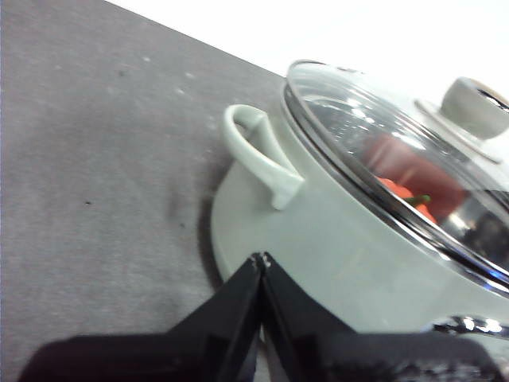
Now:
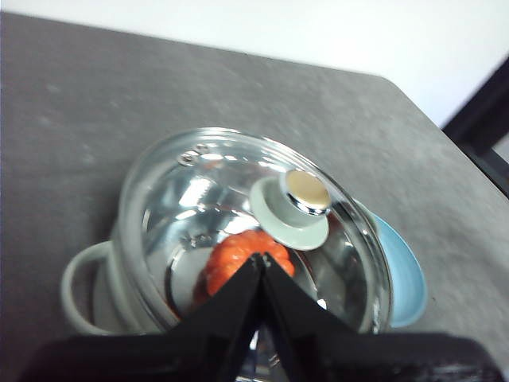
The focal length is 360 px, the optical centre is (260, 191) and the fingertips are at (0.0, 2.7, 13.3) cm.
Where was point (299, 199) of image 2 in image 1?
[493, 95]
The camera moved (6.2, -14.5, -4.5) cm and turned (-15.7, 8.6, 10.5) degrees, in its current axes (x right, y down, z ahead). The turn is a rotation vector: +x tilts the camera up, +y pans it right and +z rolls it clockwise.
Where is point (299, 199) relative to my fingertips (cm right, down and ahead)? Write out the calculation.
In image 1: (493, 95)
Lens distortion: small
With the camera's turn undone = (493, 95) rotated by (15.7, -8.6, -10.5) degrees = (416, -49)
Disparity in y = -49 − 199 = -248 px
Pixels from centre = -49 − 191 = -240 px
Depth = (focal length × move down − pixels from centre × move ahead) / disparity = (360 × (-14.5) − (-240) × (-4.5)) / (-248) = (-5220 − 1080) / (-248) = -6300 / (-248) = 25.4 cm
Right of the camera = (x − centre x) × depth / focal length = (299 − 260) × 25.4 / 360 = 2.8 cm
Down from the camera = (y − centre y) × depth / focal length = (199 − 191) × 25.4 / 360 = 0.6 cm
Offset = (right, down, depth) − fingertips = (2.8, 0.6, 25.4) − (0.0, 2.7, 13.3) = (2.8, -2.1, 12.1) cm
Between the fingers? no
